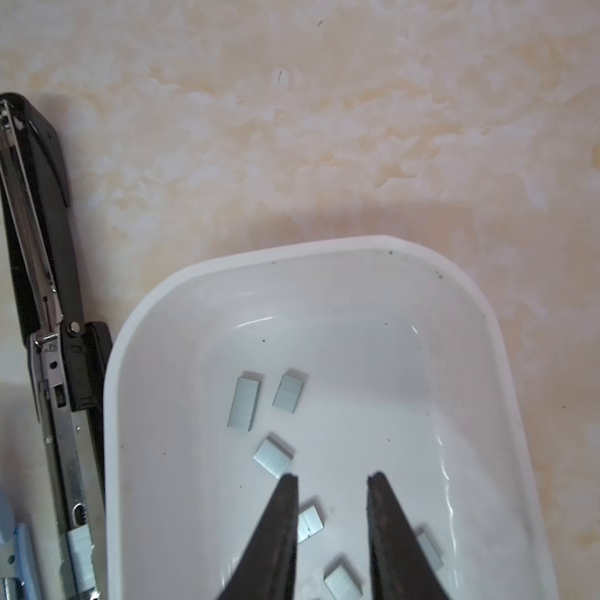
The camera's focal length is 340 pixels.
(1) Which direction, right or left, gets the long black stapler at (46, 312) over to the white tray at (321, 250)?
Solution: Right.
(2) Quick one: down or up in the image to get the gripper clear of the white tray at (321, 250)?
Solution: Down.
